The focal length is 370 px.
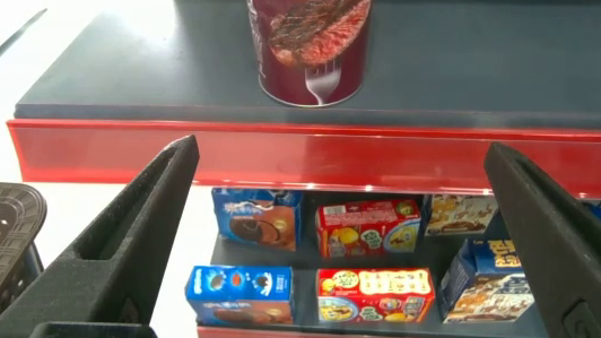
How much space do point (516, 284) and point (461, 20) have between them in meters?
0.285

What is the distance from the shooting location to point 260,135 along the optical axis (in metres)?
0.192

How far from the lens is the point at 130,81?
0.705ft

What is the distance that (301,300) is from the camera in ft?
1.550

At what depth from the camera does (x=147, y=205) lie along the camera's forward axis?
94 millimetres

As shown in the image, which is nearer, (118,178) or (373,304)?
(118,178)

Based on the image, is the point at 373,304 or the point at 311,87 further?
the point at 373,304

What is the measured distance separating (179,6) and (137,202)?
0.226 meters

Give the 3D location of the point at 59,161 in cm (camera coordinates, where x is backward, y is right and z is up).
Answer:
(-20.7, -13.3, 0.4)

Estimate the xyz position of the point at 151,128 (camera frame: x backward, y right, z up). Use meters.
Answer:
(-0.195, -0.077, 0.021)

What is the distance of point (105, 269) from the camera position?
7.6 centimetres

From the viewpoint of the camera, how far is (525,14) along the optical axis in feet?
0.817

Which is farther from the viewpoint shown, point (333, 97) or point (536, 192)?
point (333, 97)

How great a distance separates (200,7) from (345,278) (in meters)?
0.318

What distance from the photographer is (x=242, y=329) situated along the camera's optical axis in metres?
0.462

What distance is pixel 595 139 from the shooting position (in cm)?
17.6

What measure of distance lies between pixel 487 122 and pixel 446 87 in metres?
0.030

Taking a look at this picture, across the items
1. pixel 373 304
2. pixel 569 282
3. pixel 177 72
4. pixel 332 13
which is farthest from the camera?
pixel 373 304

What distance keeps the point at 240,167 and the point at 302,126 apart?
4.1 centimetres

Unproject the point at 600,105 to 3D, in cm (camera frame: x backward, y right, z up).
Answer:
(-18.5, 15.5, 3.3)

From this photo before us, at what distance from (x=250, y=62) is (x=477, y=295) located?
0.354m

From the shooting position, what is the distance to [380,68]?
0.212 metres

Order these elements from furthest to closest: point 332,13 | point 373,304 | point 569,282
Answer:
point 373,304
point 332,13
point 569,282
